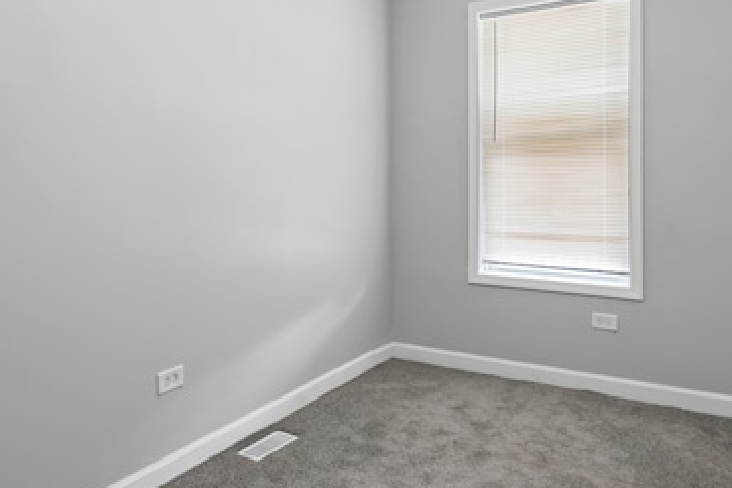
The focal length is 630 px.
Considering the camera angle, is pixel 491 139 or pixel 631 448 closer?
pixel 631 448

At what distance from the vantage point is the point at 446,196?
4.13 meters

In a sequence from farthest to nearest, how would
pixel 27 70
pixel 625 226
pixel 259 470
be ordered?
pixel 625 226 → pixel 259 470 → pixel 27 70

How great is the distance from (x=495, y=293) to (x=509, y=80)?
4.37 ft

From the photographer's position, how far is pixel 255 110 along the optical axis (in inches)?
120

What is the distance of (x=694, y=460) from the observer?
9.61 feet

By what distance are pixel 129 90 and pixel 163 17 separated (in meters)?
0.37

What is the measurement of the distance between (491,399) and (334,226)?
1.31m

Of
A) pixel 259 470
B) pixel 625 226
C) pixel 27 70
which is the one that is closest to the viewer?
pixel 27 70

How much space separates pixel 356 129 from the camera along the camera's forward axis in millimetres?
3914

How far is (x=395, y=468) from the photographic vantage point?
284cm

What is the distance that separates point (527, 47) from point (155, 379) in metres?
2.82

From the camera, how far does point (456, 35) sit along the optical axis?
3979mm

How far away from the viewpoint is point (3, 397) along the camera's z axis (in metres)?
2.05

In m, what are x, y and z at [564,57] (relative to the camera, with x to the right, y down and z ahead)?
(1.17, -1.11, 3.72)

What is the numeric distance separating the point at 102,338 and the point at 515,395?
2.31 m

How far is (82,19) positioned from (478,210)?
8.60 ft

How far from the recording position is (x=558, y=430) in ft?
10.6

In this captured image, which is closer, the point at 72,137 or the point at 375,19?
the point at 72,137

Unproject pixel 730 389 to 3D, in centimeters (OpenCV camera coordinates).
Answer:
(186, 73, 343)

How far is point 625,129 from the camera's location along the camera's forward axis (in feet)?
11.7

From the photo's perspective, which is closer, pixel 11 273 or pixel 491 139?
pixel 11 273

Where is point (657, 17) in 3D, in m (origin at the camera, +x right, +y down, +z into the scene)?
(1.56, -1.22, 3.37)
